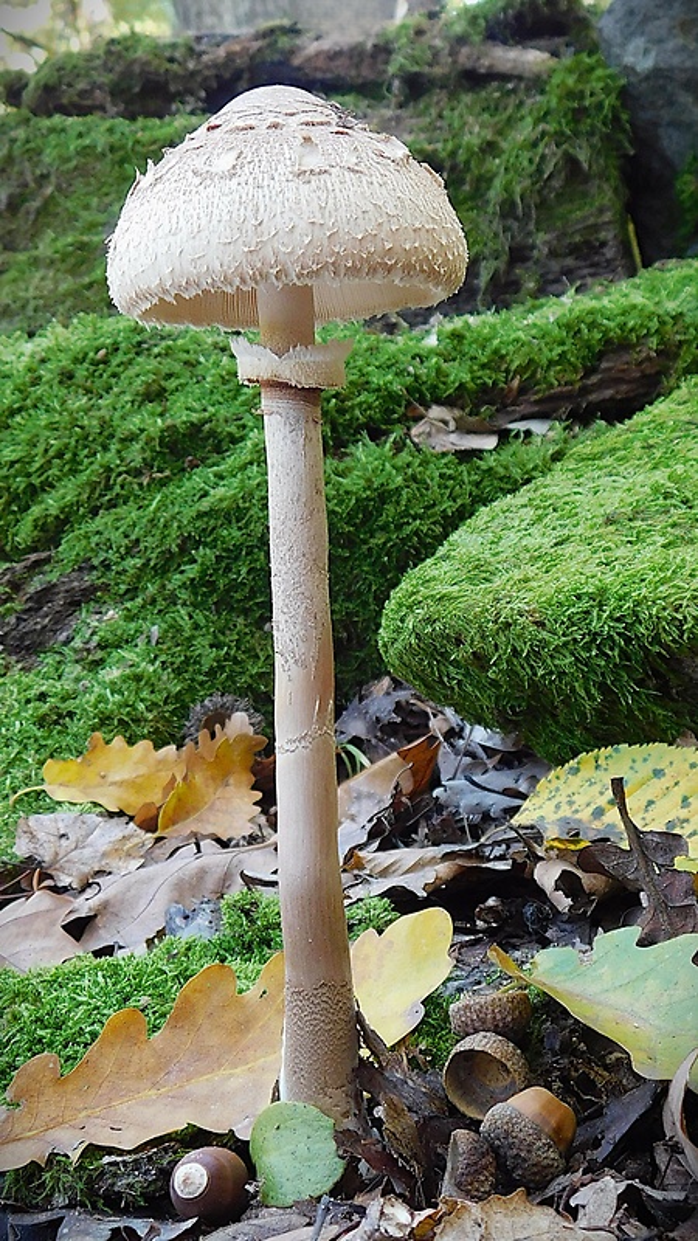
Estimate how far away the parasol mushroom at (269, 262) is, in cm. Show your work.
Opposite edges: (399, 142), (281, 1102)
Actual span: about 22.2 cm
Span in pixels = sqrt((399 - 281)^2 + (1102 - 142)^2) = 967 px
Focal length: about 2560 px
Distance = focal length * actual span / span in pixels = 2560 * 22.2 / 967 = 58.8 cm
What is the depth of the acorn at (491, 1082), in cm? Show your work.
Opposite edges: (448, 1099), (517, 1047)
Actual span: about 2.0 cm
Span in pixels = sqrt((517 - 448)^2 + (1099 - 1047)^2) = 86 px
Distance = focal length * actual span / span in pixels = 2560 * 2.0 / 86 = 59.5 cm
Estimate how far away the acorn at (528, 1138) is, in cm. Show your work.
Opposite edges: (497, 1104), (560, 1174)
Actual span: about 2.1 cm
Span in pixels = sqrt((560 - 497)^2 + (1174 - 1104)^2) = 94 px
Distance = focal length * actual span / span in pixels = 2560 * 2.1 / 94 = 57.2 cm
